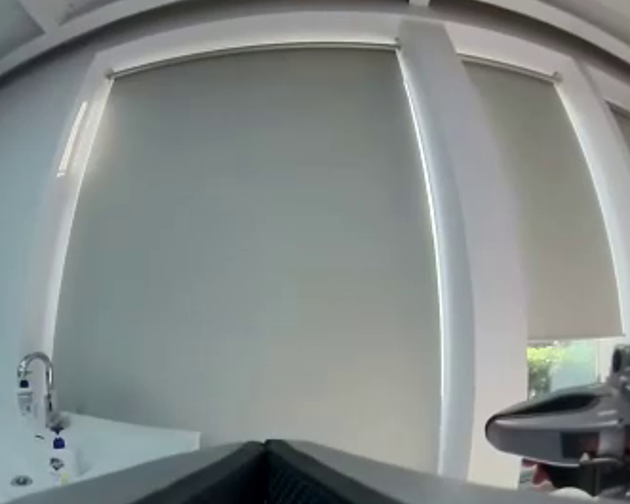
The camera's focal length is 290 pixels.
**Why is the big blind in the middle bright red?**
It isn't red; it's grey.

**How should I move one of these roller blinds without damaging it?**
Slowly and evenly, without yanking it.

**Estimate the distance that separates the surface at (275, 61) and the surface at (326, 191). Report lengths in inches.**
31.0

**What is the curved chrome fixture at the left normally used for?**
It's a tap, normally used to run water into a sink.

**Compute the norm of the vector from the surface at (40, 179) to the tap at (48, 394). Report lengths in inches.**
37.5

